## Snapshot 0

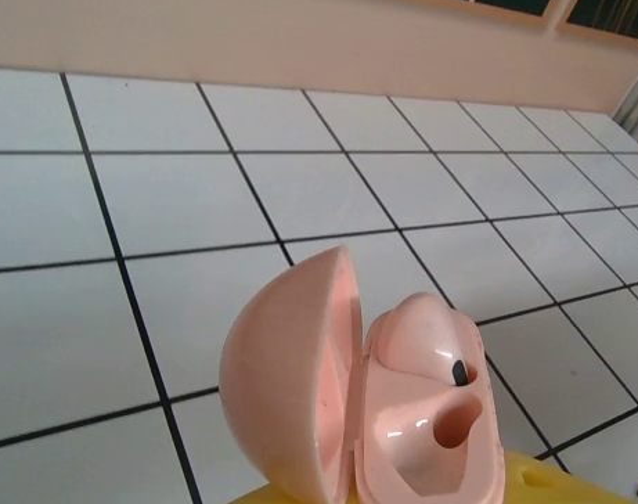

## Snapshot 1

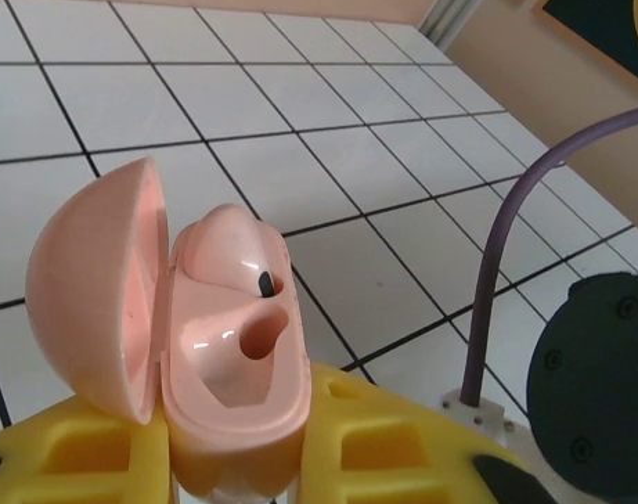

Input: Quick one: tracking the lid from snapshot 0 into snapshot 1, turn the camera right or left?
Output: Left
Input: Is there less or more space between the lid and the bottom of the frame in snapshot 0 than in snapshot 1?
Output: Less
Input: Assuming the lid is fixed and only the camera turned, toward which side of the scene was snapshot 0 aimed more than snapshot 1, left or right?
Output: Left
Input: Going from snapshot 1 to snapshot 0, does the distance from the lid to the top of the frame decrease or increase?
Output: Increase
